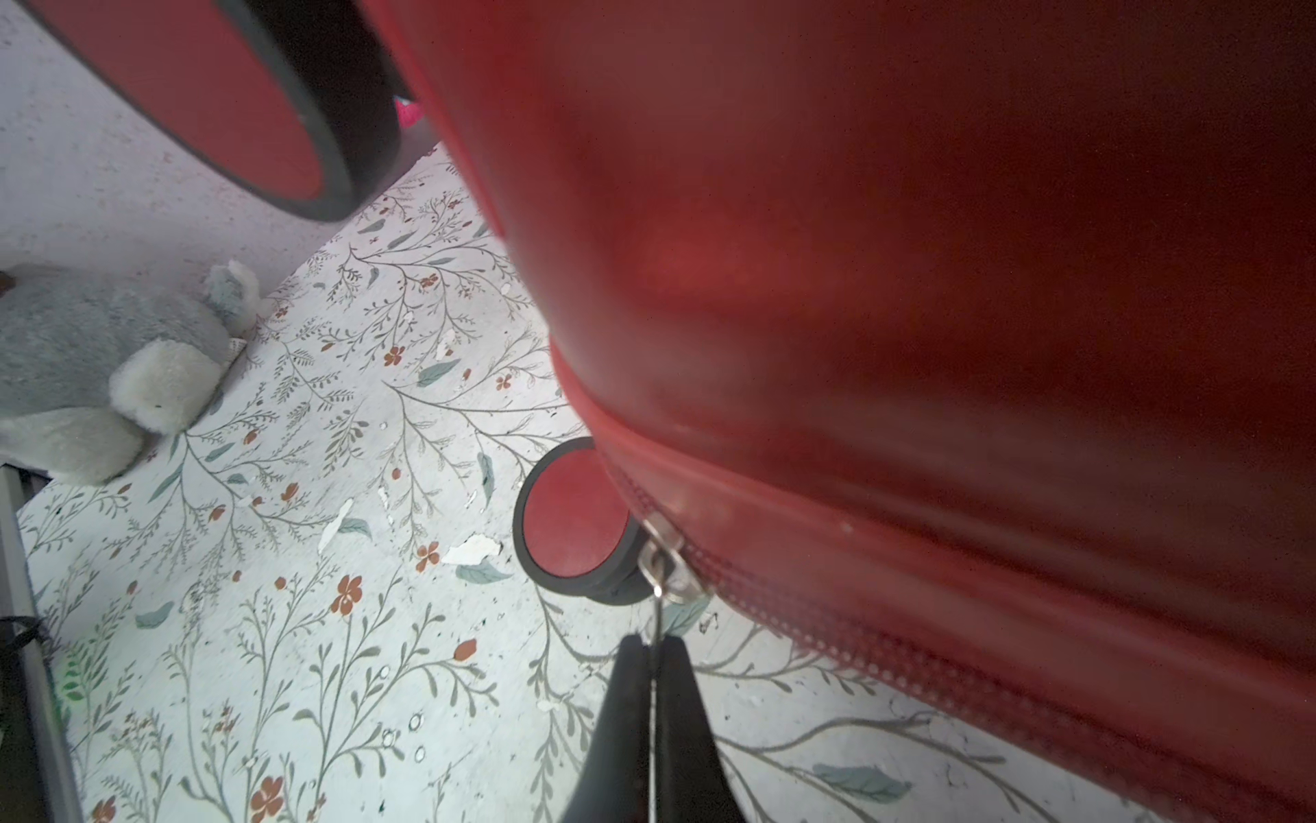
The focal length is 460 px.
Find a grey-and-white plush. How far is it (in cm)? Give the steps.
Location: (112, 347)
Endpoints: (129, 280), (129, 465)
Size in the image = 465 - 280 = 185 px
Actual size ≈ 13.2 cm
Depth = focal length * actual size / size in the image = 460 * 13.2 / 185 = 32.8 cm
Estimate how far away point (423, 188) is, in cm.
49.2
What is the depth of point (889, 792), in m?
0.144
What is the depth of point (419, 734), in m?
0.193
